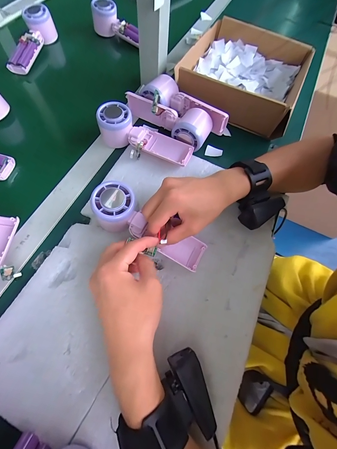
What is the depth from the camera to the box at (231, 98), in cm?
45.1
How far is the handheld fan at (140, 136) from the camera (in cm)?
36.3
